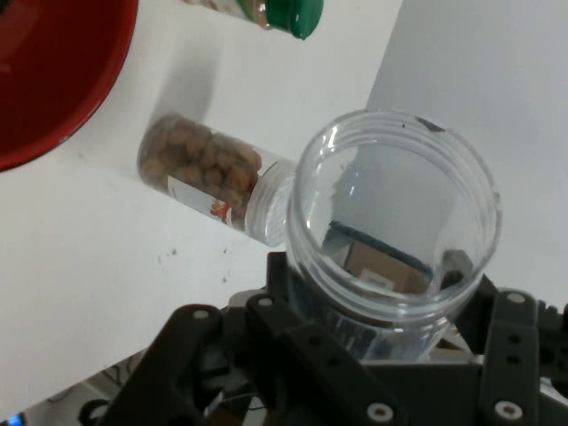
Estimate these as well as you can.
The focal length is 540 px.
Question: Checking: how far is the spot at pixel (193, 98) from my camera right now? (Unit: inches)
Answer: about 17.3 in

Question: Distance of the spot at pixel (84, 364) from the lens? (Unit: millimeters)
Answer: about 456 mm

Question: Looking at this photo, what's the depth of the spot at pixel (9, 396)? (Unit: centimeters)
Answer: about 39.1 cm

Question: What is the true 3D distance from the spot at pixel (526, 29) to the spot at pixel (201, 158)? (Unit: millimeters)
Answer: about 792 mm

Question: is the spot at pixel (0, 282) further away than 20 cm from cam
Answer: yes

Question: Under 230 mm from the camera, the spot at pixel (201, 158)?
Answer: no

